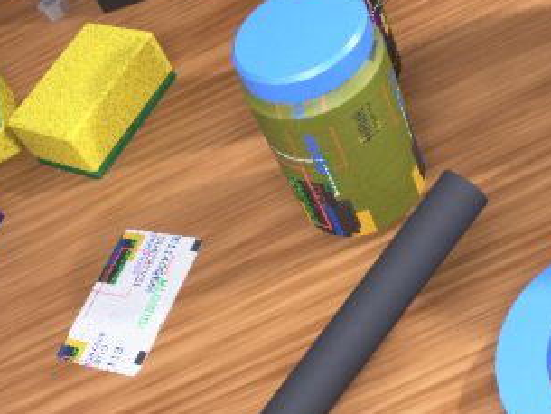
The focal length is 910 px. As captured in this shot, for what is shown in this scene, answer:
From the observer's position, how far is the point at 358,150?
0.407 m

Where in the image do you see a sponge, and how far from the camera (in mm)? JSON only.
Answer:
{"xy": [93, 100], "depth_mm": 540}

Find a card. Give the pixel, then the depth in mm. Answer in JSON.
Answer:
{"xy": [130, 301], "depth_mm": 483}

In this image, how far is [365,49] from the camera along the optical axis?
0.386 m

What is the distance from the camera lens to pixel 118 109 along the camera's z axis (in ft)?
1.814

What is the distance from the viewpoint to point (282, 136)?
404mm

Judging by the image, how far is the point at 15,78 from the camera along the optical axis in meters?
0.655

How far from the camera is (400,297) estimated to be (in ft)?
1.159

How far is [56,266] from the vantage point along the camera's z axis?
52.1cm

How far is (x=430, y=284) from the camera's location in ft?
1.393

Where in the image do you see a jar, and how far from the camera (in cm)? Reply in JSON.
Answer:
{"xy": [331, 107], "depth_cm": 38.7}
